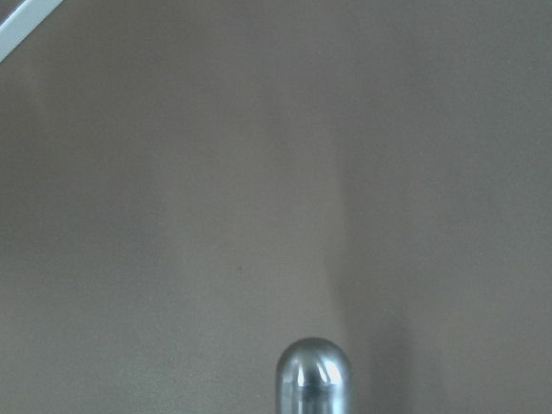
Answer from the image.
Q: Is the metal muddler at column 312, row 383 less than 60 millimeters out from the lens? (yes/no)
A: No
Q: Give the depth of point column 206, row 235 relative to the camera. Roughly is fine. Reply in plain English.
A: The picture puts point column 206, row 235 at a depth of 190 millimeters.
Q: What is the depth value of point column 145, row 355? Roughly is fine. Reply in plain English.
A: The distance from the camera to point column 145, row 355 is 204 millimeters.
Q: Checking: how far is point column 285, row 138 from my camera right now? Roughly is fine. Reply in plain English.
A: In this image, the depth of point column 285, row 138 is roughly 178 millimeters.
Q: How far away does point column 60, row 52 sit from the point where this was shot? Roughly is fine. Reply in plain English.
A: The picture puts point column 60, row 52 at a depth of 184 millimeters.
